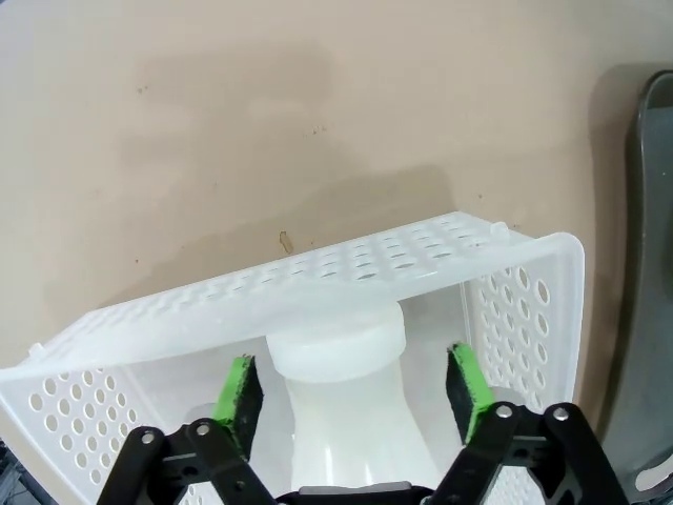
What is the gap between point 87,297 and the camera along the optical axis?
0.519 feet

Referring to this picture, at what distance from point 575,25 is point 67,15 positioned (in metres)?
0.228

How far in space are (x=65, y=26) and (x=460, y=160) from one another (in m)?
0.184

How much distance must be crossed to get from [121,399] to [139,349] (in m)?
0.114

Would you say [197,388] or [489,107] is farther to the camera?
[197,388]

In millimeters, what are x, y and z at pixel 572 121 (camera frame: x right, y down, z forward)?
(107, -61, 141)

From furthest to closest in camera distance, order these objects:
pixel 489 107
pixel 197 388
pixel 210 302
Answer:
pixel 197 388, pixel 489 107, pixel 210 302

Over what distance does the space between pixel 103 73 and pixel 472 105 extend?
153 mm

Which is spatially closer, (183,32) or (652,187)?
(183,32)

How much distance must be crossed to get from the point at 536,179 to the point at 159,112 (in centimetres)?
16.1

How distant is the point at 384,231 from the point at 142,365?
13.6 centimetres

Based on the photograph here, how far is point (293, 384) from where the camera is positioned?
12.3cm

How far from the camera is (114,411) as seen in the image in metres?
0.162

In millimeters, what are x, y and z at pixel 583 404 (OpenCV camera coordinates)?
(164, 98, 203)

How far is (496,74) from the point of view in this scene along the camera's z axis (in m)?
0.134

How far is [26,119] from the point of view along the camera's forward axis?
12.7 centimetres

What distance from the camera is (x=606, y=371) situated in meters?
0.194

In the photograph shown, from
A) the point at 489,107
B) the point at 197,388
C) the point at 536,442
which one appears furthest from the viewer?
the point at 197,388

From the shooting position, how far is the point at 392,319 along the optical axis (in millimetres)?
124

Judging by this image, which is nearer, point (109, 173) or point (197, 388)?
point (109, 173)

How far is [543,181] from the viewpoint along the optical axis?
0.150 meters

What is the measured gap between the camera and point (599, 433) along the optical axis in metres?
0.215

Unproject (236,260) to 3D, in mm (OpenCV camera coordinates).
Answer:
(-42, 1, 156)
